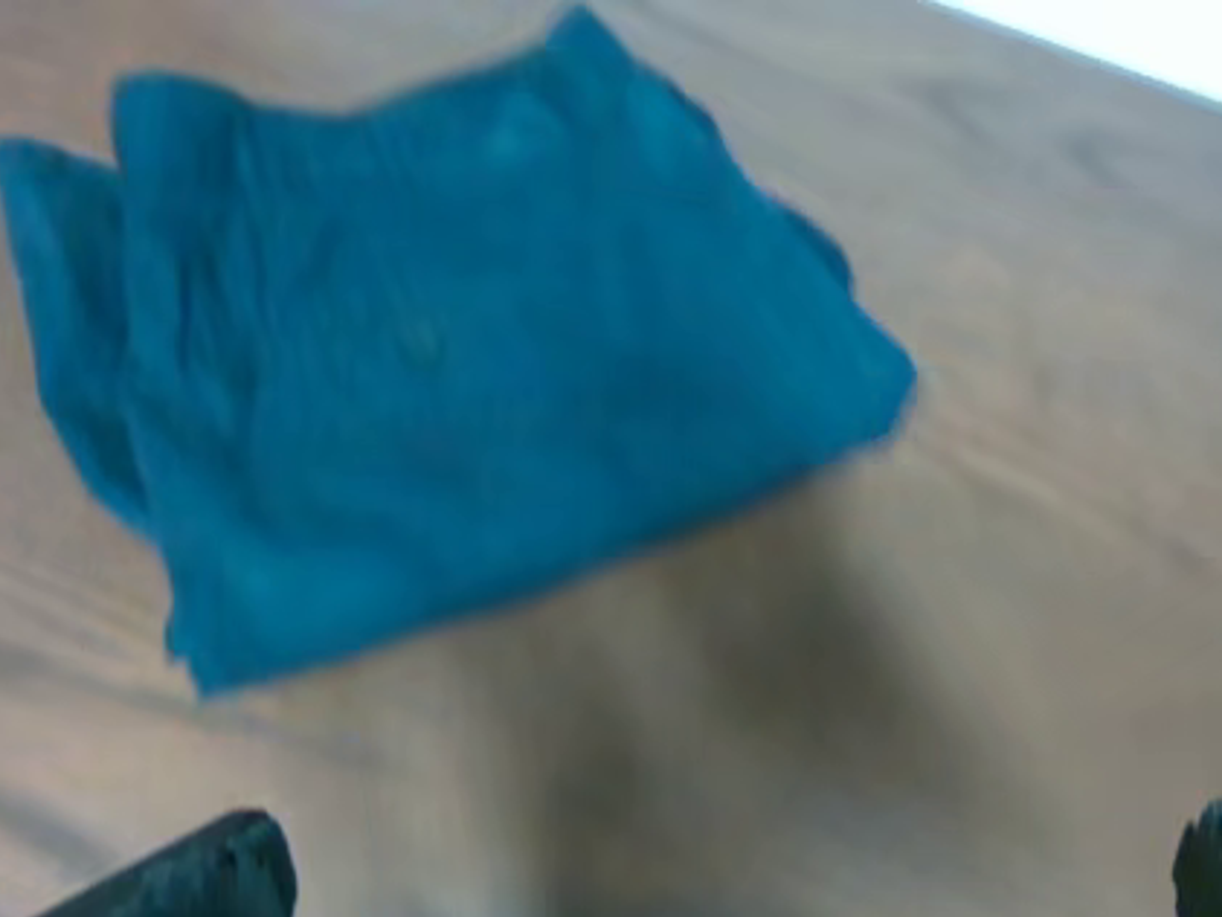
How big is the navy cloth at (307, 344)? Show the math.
True span ≈ 26.4 cm
Edges: (64, 444), (738, 168)
Apparent span = sqrt((738 - 64)^2 + (444 - 168)^2) = 728 px
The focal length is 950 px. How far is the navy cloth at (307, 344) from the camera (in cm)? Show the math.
Depth = focal length * true span / apparent span = 950 * 26.4 / 728 = 34.5 cm
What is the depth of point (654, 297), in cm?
35.8
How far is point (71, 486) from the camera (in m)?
0.32
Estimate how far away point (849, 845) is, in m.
0.30
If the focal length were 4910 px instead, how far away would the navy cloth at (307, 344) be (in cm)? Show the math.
Depth = focal length * true span / apparent span = 4910 * 26.4 / 728 = 178.1 cm
